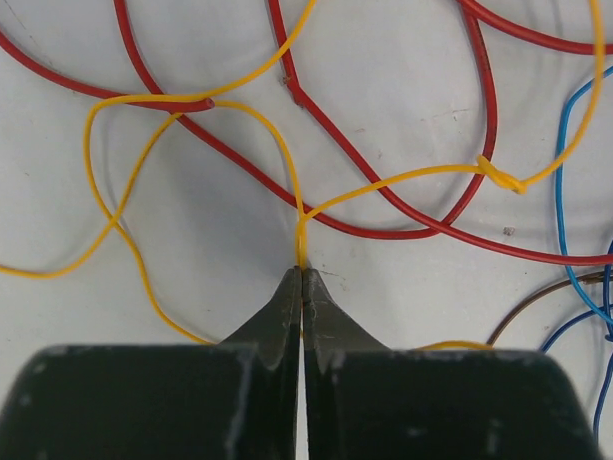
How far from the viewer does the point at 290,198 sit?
0.461ft

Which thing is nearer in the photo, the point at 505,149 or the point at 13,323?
the point at 505,149

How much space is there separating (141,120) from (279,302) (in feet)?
0.27

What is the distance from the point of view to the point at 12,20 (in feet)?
0.41

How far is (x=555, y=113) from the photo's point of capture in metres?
0.13

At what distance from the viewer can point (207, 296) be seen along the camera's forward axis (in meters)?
0.15

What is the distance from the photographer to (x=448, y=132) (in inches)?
5.31

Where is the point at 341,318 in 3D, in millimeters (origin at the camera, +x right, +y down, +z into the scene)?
(9, 22, 97)

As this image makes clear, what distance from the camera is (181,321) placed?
159 millimetres

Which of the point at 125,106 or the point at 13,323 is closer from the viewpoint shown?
the point at 125,106

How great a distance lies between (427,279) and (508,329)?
0.136 feet

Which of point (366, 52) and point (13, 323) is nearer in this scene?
point (366, 52)

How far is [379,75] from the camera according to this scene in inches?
5.11

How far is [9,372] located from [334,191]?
16.1 cm

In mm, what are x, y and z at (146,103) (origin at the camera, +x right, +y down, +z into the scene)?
(-54, -43, 132)

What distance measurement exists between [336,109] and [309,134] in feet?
0.04

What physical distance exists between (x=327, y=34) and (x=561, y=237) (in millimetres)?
110

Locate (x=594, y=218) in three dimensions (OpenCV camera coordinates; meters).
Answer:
(0.106, -0.004, 0.143)

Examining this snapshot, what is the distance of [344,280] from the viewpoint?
0.15 m

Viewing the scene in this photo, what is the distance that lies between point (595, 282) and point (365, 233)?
9.0 cm

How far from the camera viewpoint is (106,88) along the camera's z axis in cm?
13.2
